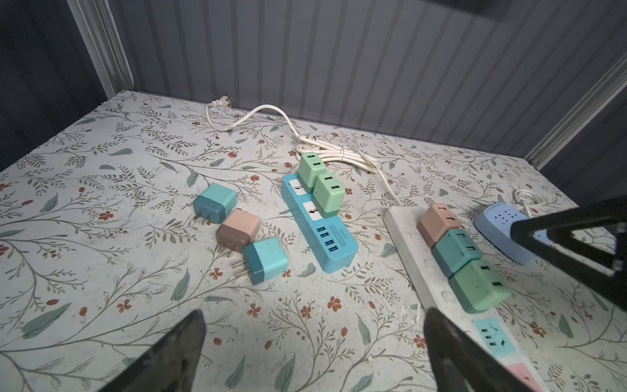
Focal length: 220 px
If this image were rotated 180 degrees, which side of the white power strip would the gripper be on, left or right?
right
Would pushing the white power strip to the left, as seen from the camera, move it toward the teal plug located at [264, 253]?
yes
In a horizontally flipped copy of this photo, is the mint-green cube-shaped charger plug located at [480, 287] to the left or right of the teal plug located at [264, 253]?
left
